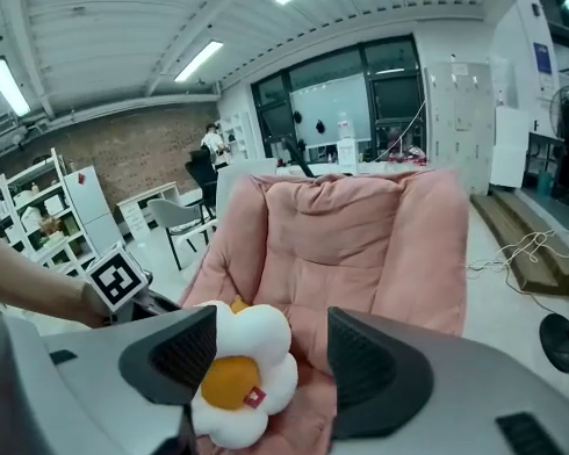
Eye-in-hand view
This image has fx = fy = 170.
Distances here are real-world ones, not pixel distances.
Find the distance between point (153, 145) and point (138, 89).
1158 millimetres
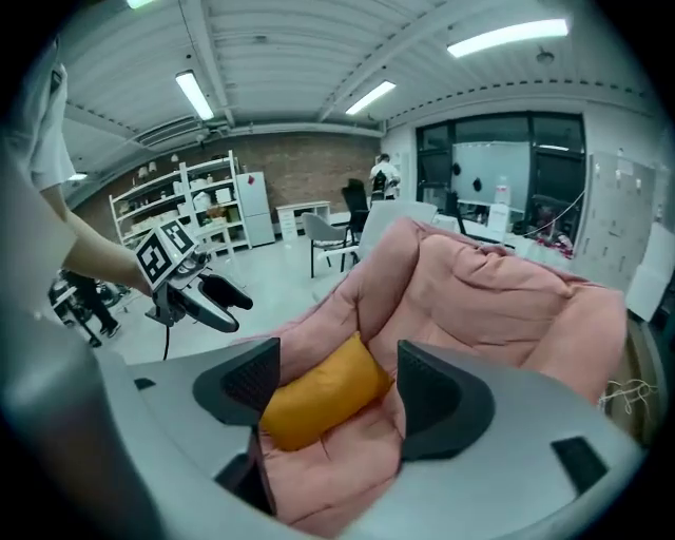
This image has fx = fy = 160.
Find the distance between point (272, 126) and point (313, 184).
1569 millimetres
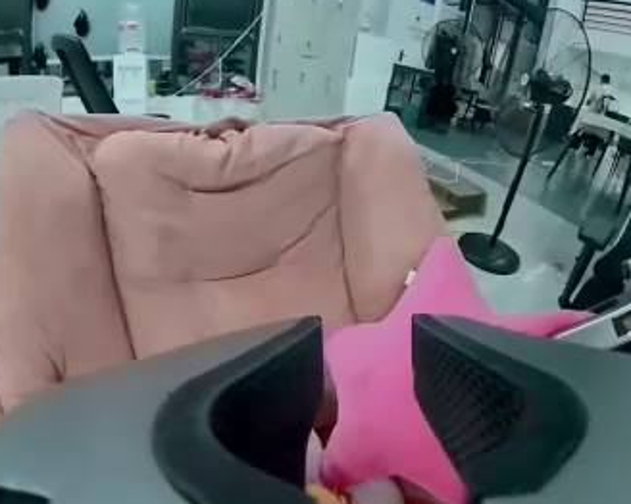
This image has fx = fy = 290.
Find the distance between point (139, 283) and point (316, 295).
251 millimetres
